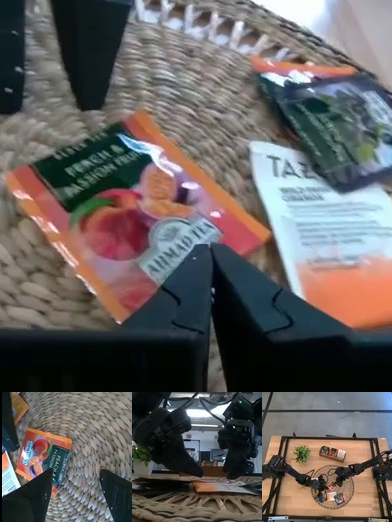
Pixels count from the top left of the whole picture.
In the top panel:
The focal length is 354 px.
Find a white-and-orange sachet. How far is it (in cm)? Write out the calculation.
Position in the image: (353, 251)
Endpoints: (283, 147), (391, 323)
Size in the image = √((391 − 283)² + (323 − 147)²) = 206 px
True size ≈ 8.3 cm
Depth = focal length × true size ÷ size in the image = 354 × 8.3 ÷ 206 = 14.3 cm
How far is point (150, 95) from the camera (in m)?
0.173
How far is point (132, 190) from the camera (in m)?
0.132
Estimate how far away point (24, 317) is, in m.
0.103
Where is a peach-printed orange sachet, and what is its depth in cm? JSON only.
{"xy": [134, 212], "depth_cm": 12.7}
